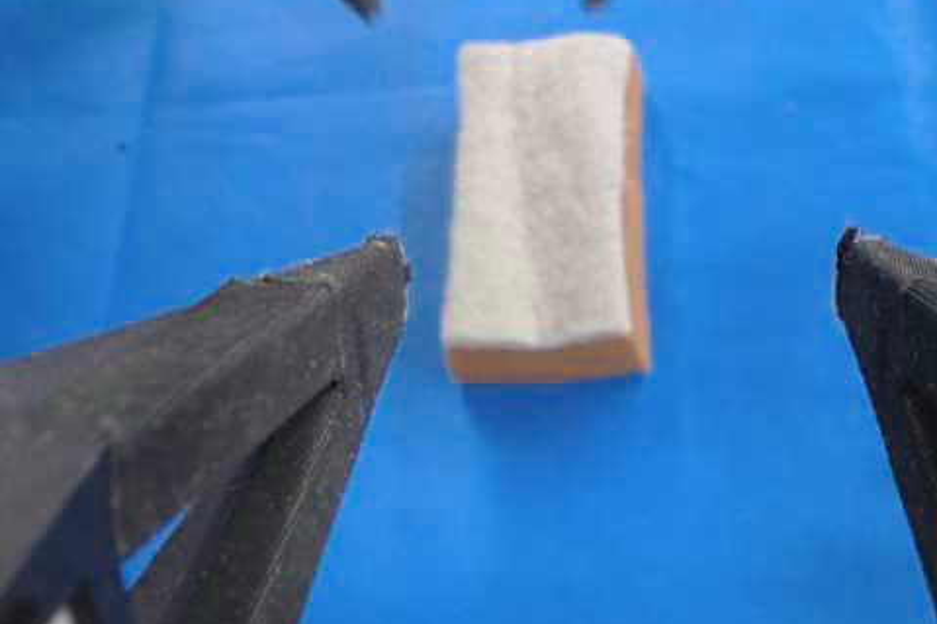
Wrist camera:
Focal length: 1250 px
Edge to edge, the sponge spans 2.2 inches.
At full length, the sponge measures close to 4.2 inches.
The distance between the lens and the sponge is 13.7 inches.
